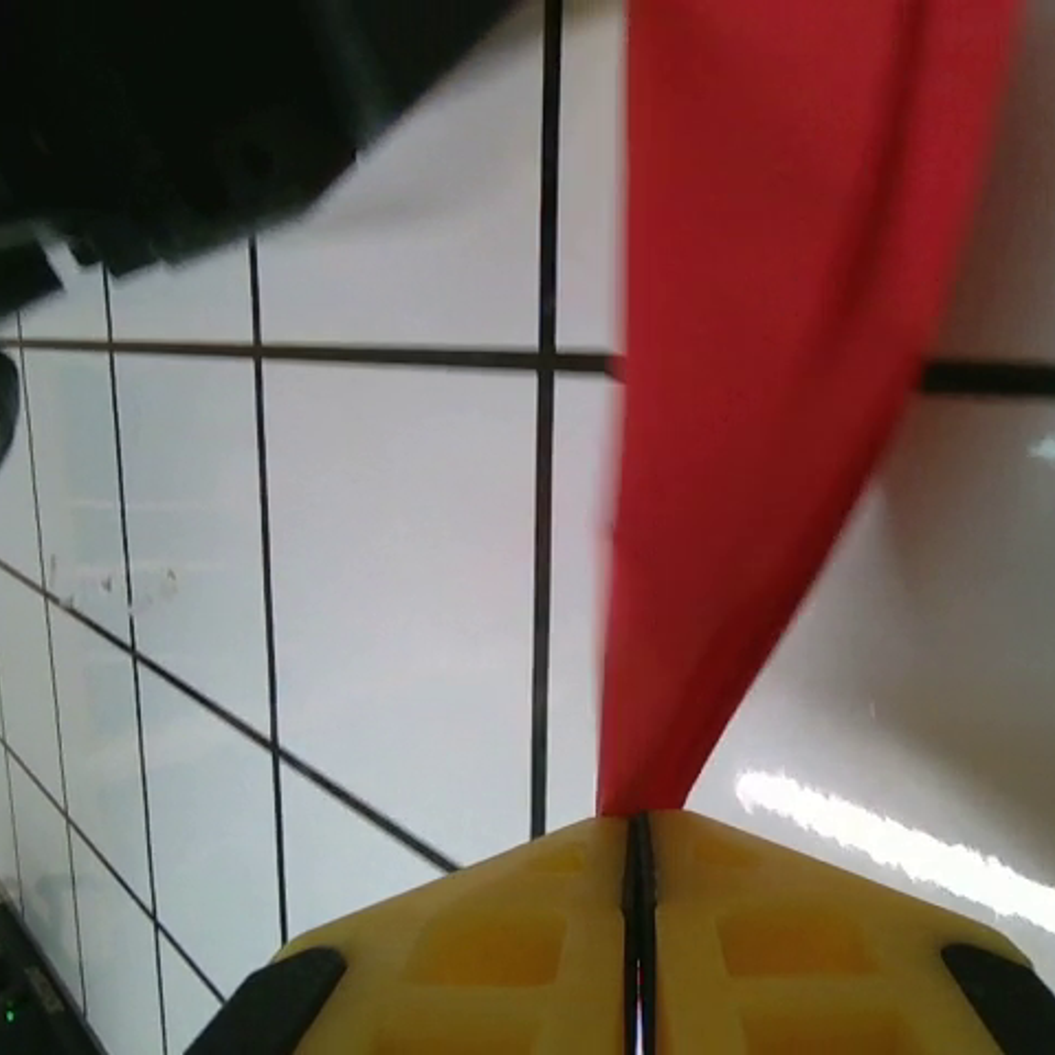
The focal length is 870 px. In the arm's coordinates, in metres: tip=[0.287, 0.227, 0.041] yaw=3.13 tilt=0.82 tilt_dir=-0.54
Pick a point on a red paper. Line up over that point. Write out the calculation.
Red paper: at (809, 137)
Spot straight below the gripper: (796, 777)
Offset right in the image ≈ 0.006 m
Offset up in the image ≈ 0.080 m
Image right, in the arm's axes = (cos(yaw), sin(yaw)) = (cos(3.13), sin(3.13)) = (-1.000, 0.012)
Image up, in the arm's axes = (-sin(yaw), cos(yaw)) = (-0.012, -1.000)
Move = offset right × image right + offset up × image up = 0.006 × (-1.000, 0.012) + 0.080 × (-0.012, -1.000) = (-0.007, -0.080) m
Goal = tip + move = (0.287, 0.227) + (-0.007, -0.080) = (0.280, 0.147) m
Distance to move = √((-0.007)² + (-0.080)²) = 0.080 m
Lined up to begin with (within 0.02 m)? 0.080 ≥ 0.02, so no
